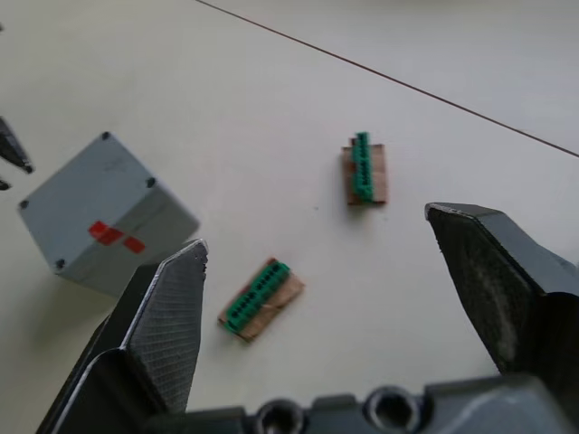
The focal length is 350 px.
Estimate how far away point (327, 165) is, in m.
0.239
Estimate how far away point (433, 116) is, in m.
0.245
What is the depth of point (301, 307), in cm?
19.8
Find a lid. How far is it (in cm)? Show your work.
Position in the image: (86, 185)
Edge pixels: (36, 241), (132, 156)
Size in pixels = √((132 − 36)² + (241 − 156)²) = 128 px
True size ≈ 6.9 cm
Depth = focal length × true size / size in pixels = 350 × 6.9 / 128 = 18.9 cm
